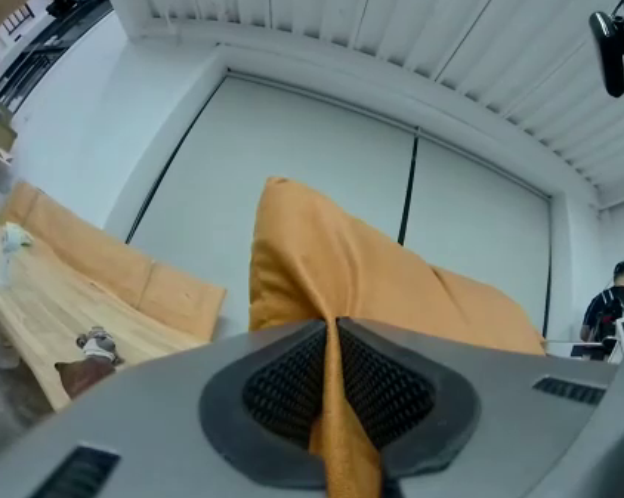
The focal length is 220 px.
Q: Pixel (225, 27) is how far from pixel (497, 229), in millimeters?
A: 2921 mm
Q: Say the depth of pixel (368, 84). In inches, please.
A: 52.5 in
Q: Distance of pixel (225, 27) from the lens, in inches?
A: 51.1 in
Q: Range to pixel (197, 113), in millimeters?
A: 1477 mm
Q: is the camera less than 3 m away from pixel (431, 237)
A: yes
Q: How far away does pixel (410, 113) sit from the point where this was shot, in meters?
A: 1.451 m
